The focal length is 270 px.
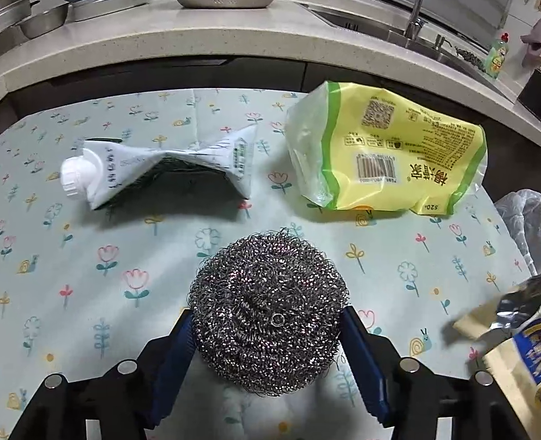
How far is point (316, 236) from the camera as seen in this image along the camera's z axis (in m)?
0.181

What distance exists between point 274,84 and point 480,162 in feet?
0.971

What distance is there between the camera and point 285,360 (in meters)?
0.098

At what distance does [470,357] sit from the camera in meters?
0.133

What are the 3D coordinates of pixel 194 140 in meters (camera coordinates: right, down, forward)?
(-0.068, -0.072, 0.234)

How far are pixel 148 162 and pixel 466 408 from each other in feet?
0.550

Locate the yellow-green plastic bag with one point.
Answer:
(385, 156)

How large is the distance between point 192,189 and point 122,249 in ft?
0.222

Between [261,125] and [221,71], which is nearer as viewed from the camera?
[261,125]

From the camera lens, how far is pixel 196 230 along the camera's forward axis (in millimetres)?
173

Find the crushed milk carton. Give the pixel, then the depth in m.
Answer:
(158, 165), 0.141 m

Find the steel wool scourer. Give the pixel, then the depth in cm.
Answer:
[269,313], 10.7 cm

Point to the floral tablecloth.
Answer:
(20, 289)

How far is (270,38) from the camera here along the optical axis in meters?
0.309

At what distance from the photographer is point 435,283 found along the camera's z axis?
16.8cm

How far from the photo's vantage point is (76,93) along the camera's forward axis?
306mm

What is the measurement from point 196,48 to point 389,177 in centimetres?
29.7

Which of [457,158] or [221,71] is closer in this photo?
[457,158]

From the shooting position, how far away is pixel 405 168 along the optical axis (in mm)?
189

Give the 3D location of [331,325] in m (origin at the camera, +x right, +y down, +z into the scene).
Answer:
(0.026, 0.044, 0.108)

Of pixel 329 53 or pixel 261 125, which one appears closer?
pixel 261 125
